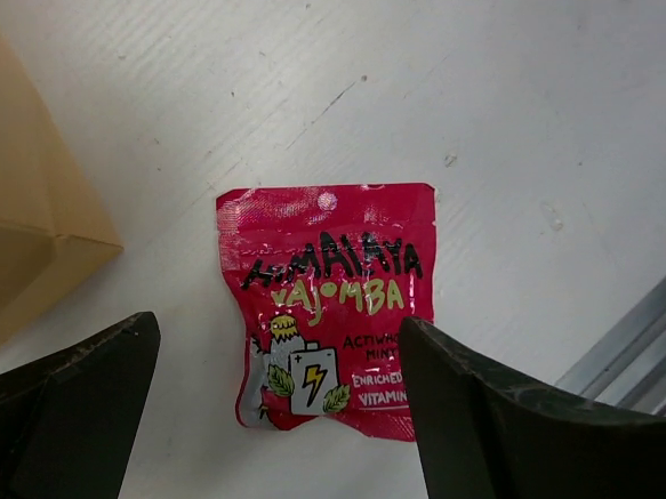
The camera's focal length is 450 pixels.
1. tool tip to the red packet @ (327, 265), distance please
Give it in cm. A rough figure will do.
4
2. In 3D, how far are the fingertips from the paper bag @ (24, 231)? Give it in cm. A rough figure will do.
8
